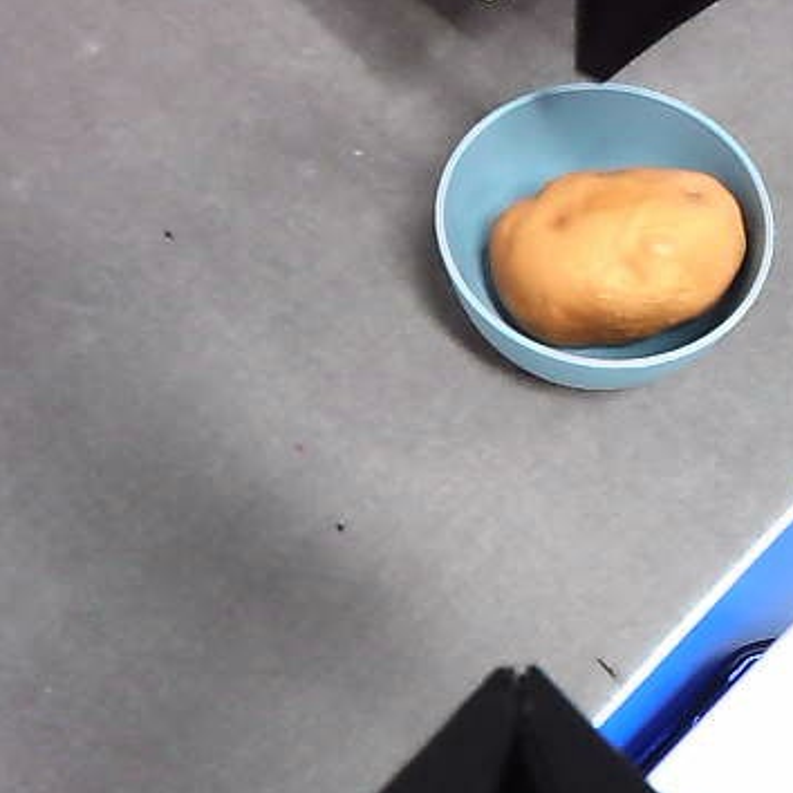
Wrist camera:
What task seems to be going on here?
The gripper seems to be putting a potato-like item into a blue bowl or taking it out.

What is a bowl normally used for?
A bowl is normally used for holding or serving food.

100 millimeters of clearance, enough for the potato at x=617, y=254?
yep

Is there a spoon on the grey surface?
No, there is no spoon on the grey surface.

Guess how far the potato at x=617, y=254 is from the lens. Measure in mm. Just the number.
351

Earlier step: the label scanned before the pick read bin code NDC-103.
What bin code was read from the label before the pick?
NDC-103

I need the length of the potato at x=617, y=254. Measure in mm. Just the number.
92

